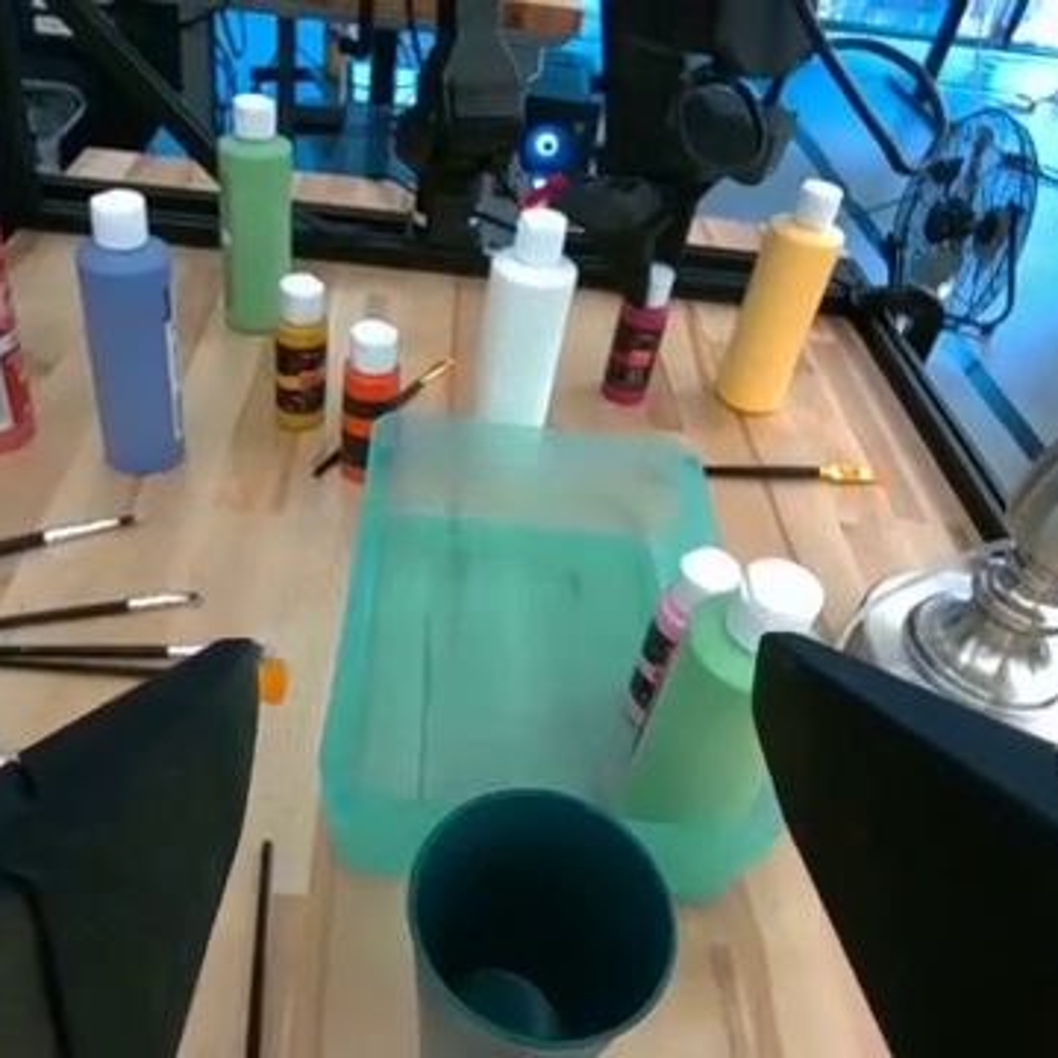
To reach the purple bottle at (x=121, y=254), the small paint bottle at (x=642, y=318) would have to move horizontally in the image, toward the left.
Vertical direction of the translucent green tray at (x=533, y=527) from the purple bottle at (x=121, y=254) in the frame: down
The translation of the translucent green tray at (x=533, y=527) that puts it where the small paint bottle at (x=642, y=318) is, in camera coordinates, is 0.082 m right, 0.143 m up and 0.072 m forward.
